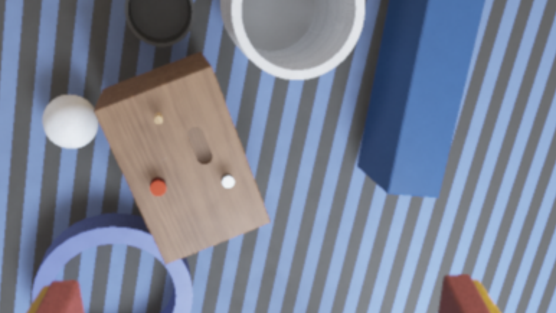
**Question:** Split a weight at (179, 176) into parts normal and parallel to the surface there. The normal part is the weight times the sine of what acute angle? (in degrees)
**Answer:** Approx. 90°

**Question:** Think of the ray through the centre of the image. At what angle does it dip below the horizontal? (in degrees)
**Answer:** Approx. 71°

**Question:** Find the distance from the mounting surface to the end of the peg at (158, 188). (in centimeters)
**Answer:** Approx. 0.7cm

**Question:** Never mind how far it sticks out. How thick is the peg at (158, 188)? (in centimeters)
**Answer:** Approx. 0.8cm

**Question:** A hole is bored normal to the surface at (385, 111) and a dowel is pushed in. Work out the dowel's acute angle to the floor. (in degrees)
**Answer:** Approx. 0°

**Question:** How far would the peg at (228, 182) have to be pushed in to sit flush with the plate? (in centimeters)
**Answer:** Approx. 0.7cm

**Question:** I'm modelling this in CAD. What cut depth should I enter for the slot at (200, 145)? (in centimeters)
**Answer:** Approx. 0.4cm

